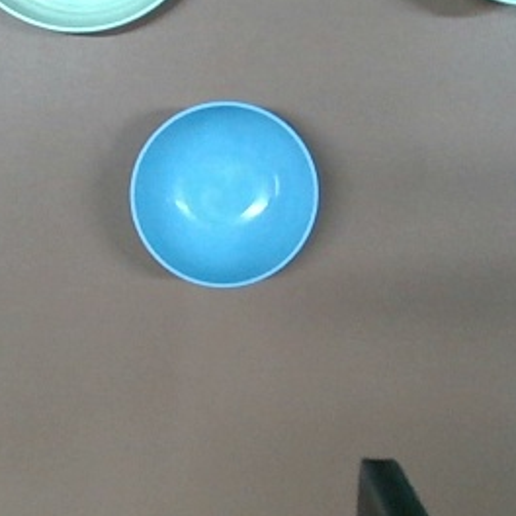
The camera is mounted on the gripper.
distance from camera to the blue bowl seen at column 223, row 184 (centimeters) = 59.1
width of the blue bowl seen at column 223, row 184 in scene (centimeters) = 13.5
